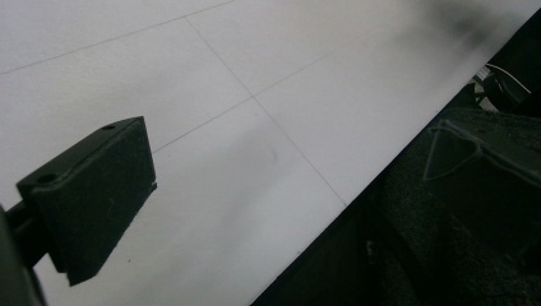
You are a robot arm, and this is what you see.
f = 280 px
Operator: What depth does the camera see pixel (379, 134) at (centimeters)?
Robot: 23.6
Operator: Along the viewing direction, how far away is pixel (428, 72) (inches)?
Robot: 11.5
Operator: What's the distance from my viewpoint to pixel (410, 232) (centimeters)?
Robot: 23.2
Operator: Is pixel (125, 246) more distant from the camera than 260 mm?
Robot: no
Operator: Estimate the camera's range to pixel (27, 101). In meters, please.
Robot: 0.166
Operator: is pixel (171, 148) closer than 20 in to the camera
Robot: yes
